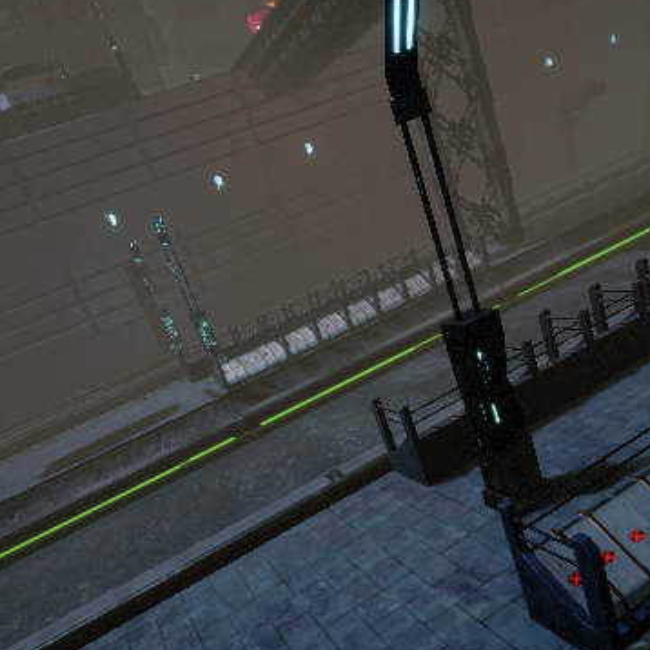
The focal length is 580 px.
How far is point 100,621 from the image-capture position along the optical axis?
8576 millimetres

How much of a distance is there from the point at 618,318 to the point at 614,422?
5.84m

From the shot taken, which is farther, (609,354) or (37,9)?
(37,9)

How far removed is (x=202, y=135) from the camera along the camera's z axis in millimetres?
32479

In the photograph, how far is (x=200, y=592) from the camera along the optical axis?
7.56 metres

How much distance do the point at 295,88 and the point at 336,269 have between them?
9711mm

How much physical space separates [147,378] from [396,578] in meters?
22.1

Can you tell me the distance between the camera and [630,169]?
34389 mm

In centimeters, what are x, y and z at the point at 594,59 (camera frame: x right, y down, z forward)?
(1821, -1737, 4347)

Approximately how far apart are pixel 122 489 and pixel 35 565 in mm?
2872

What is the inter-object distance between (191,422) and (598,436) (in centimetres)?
1258

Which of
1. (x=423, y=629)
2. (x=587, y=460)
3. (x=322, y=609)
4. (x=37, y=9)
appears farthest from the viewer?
(x=37, y=9)

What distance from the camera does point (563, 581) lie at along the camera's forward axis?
4777 millimetres

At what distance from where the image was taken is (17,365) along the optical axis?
28.7m

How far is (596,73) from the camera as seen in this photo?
4333 centimetres

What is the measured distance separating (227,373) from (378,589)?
13.1 m

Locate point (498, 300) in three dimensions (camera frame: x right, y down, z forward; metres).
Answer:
(5.86, -0.64, 20.23)

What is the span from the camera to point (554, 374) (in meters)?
9.16

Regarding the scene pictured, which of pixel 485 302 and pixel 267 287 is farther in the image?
pixel 267 287

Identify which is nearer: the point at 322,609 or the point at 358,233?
the point at 322,609

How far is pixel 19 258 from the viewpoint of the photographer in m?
29.1

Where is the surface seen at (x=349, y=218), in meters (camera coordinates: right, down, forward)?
(1.41, -5.88, 36.02)

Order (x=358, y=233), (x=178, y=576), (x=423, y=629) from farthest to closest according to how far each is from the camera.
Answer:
(x=358, y=233) → (x=178, y=576) → (x=423, y=629)
